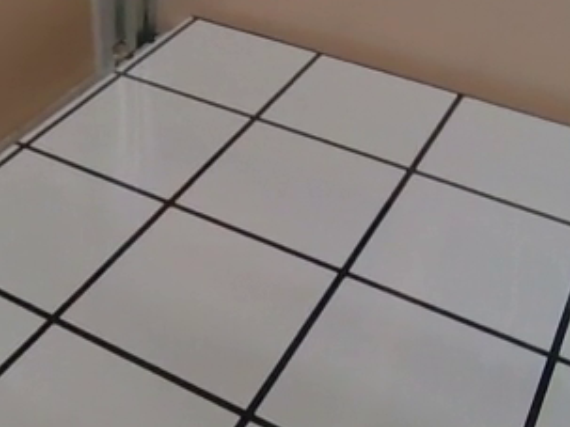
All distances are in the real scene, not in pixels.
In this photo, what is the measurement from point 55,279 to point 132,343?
0.056 meters

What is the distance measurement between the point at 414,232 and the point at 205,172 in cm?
11.8

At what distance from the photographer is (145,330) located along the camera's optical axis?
0.326 m

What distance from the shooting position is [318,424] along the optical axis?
298 millimetres

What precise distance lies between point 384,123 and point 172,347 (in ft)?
0.740

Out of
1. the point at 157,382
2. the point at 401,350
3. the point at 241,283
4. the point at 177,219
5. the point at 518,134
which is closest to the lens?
the point at 157,382

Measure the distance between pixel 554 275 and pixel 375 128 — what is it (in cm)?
14.3

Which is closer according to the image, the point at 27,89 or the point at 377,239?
the point at 377,239

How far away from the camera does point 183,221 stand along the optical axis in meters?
0.388

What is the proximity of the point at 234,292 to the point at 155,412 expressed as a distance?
0.259ft

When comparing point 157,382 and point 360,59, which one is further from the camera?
point 360,59

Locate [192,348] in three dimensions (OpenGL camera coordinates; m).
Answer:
(-0.040, -0.059, -0.320)

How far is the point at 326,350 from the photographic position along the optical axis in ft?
1.083

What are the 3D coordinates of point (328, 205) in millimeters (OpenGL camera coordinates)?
(22, 3, -412)

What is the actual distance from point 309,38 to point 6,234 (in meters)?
0.276

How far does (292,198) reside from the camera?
41.3 cm

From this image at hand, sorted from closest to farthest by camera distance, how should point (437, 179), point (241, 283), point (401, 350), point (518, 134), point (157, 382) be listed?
point (157, 382) < point (401, 350) < point (241, 283) < point (437, 179) < point (518, 134)

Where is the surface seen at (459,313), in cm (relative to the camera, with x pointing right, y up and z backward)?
(8.0, -4.7, -35.9)

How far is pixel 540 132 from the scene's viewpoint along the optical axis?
0.490 metres

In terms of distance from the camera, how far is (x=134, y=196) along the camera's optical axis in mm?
400

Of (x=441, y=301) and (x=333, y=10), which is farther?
(x=333, y=10)

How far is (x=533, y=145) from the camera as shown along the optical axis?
0.479 m

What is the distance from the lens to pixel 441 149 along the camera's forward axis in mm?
466
